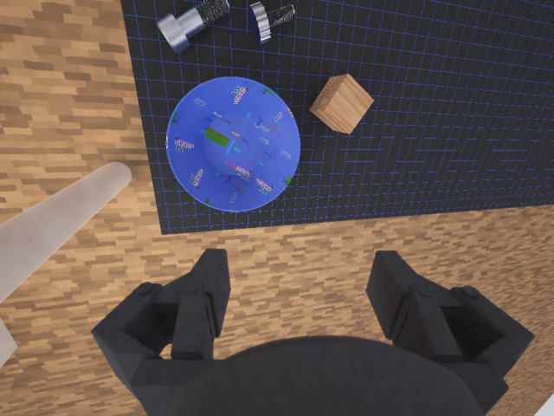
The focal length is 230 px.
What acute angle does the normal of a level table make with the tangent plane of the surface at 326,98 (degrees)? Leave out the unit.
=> 1
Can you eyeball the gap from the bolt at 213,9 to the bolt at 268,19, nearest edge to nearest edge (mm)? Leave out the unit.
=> 16
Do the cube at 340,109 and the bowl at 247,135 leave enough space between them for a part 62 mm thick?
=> No.
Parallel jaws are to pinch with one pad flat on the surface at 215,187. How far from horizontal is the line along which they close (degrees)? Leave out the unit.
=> 41
